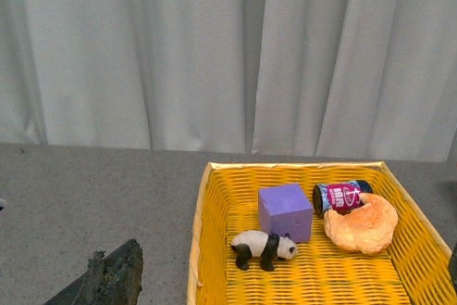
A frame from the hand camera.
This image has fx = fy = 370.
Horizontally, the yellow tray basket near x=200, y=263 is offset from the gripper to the left.
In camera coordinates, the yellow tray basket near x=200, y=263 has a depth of 15.0 inches.
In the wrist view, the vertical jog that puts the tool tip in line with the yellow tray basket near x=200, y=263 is 7.6 inches down.
